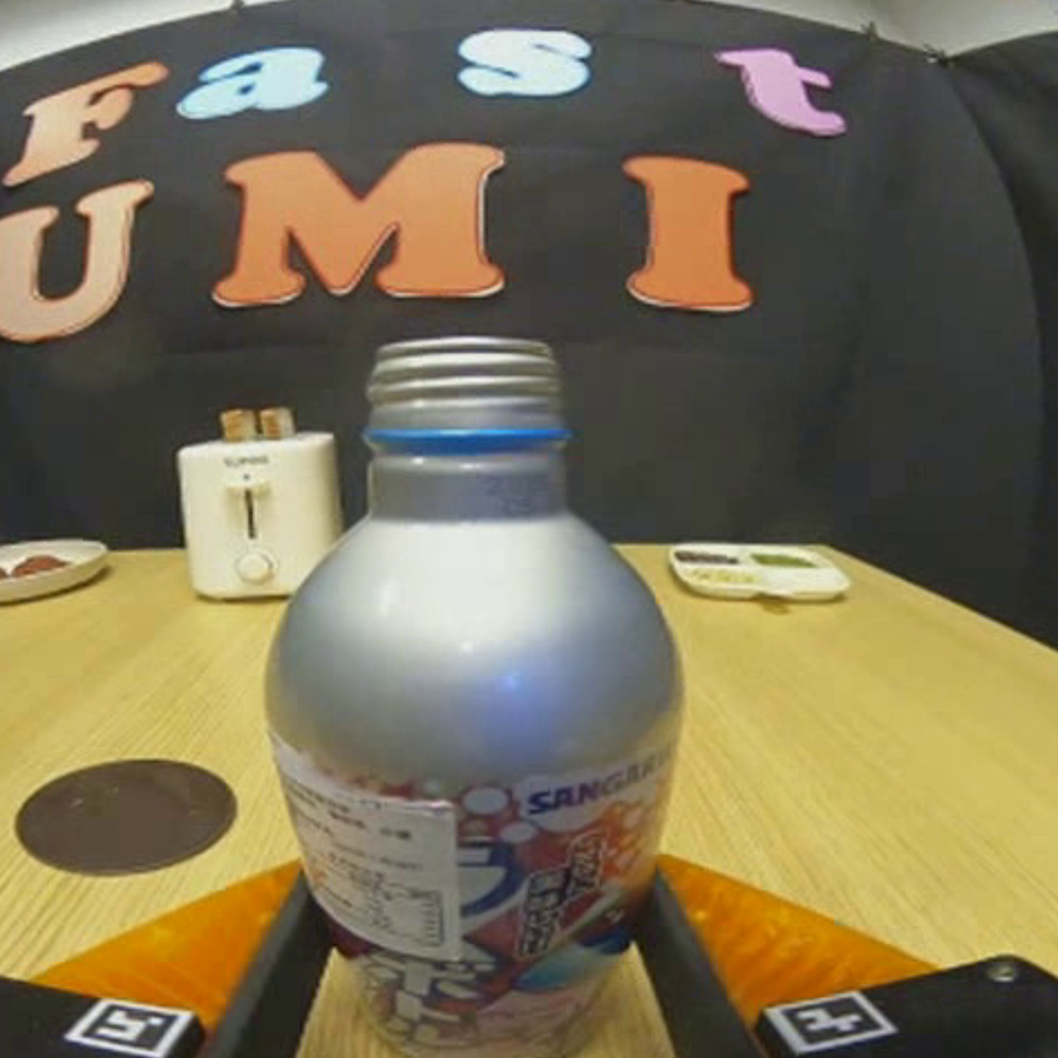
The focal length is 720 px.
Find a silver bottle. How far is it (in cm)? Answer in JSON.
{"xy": [475, 656], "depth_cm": 9.4}
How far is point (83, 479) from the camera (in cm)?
94.6
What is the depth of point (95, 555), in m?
0.719
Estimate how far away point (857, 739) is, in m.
0.332
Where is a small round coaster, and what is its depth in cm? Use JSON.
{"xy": [117, 817], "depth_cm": 27.4}
